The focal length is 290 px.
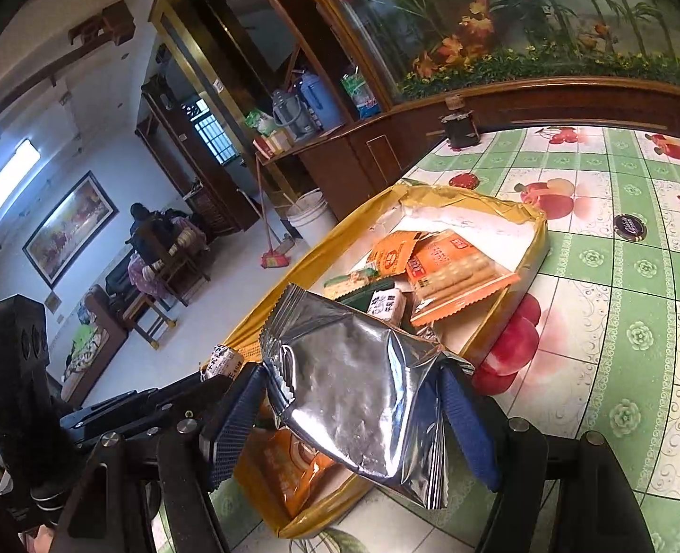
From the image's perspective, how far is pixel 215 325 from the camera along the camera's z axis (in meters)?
2.158

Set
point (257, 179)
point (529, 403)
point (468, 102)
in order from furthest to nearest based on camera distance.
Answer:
point (257, 179) > point (468, 102) > point (529, 403)

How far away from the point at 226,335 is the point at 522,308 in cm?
205.2

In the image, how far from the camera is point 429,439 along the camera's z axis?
8.7cm

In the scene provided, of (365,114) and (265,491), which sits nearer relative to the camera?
(265,491)

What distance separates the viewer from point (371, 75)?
3.659ft

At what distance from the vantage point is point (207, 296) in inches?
105.35

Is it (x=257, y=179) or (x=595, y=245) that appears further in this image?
(x=257, y=179)

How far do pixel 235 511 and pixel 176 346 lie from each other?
2.564 m

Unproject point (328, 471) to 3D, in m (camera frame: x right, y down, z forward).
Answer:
(-0.008, 0.119, 0.149)

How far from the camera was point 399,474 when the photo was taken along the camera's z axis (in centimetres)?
8.0

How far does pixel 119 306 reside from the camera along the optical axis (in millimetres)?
3383

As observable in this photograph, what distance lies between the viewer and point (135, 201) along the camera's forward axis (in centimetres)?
383.0

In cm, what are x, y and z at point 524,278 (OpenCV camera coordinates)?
(12.5, 0.0, 17.0)

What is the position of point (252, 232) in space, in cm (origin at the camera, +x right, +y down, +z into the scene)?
(-106.4, -53.6, 339.2)

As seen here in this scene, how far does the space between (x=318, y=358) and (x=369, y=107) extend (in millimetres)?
1442

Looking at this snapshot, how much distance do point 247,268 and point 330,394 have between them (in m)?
2.664

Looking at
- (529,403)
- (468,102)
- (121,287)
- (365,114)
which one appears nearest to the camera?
(529,403)

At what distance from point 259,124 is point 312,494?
1993 mm

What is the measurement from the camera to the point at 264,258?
2382mm

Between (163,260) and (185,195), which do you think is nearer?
(163,260)

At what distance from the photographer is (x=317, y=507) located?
0.120 meters

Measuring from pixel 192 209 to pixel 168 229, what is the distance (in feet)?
4.811
